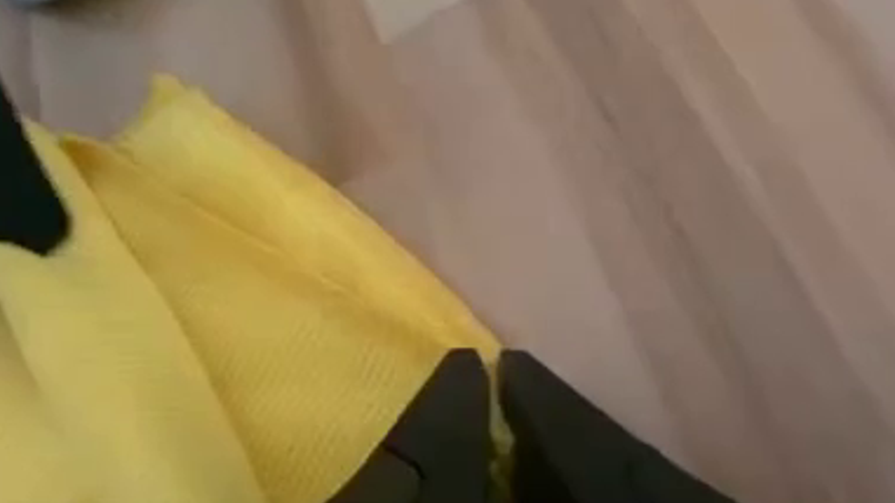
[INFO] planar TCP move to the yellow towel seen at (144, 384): 2.4 inches to the left, 0.5 inches down
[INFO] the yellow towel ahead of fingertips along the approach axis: 0.8 inches
